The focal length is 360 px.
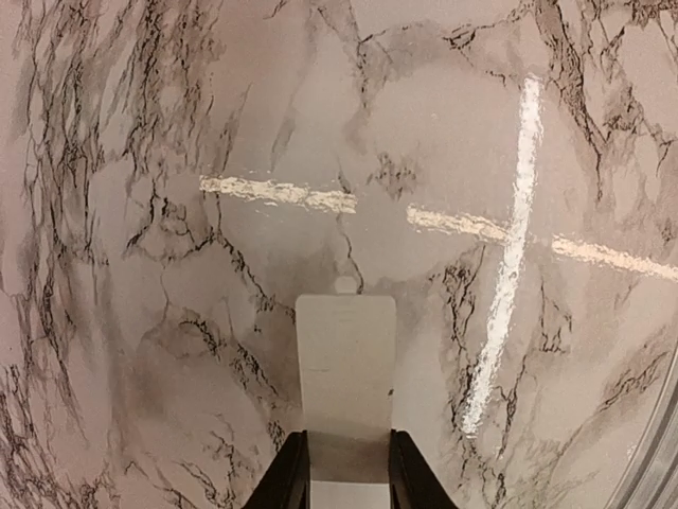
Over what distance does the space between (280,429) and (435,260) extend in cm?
9.2

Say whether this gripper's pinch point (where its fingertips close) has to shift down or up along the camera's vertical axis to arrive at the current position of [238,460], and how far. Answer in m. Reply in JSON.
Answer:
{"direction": "down", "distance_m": 0.036}

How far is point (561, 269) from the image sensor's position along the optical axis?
0.383ft

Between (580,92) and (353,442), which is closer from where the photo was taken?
(353,442)

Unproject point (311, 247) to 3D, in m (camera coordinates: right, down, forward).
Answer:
(-0.012, -0.005, 0.125)

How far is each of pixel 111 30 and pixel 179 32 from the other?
45mm

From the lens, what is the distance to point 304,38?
0.383 ft

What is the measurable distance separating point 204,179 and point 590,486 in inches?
8.88

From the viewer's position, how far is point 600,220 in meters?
0.113

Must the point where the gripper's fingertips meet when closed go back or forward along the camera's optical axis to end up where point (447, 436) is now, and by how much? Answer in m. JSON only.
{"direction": "forward", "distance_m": 0.035}

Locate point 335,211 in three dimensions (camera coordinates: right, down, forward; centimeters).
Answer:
(-0.4, -1.7, 12.3)

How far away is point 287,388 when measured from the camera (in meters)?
0.132

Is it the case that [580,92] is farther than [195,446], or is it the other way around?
[195,446]

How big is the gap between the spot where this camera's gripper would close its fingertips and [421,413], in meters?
0.045

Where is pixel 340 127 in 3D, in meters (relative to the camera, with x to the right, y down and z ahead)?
(-0.002, -0.047, 0.119)

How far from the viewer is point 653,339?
11.4 centimetres

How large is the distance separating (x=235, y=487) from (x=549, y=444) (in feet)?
0.474

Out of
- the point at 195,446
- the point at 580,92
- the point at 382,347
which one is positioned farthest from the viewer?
the point at 195,446

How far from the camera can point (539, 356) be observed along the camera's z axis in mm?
121

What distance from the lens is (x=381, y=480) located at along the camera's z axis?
90 millimetres

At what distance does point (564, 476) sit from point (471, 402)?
0.071m

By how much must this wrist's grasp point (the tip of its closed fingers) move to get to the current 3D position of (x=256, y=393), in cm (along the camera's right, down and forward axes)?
(-3.7, 0.0, 4.1)

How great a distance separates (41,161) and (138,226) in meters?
0.081

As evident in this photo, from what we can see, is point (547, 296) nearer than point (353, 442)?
No

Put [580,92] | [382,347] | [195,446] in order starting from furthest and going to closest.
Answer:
1. [195,446]
2. [580,92]
3. [382,347]

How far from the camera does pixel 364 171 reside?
0.120m

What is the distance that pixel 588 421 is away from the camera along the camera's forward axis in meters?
0.121
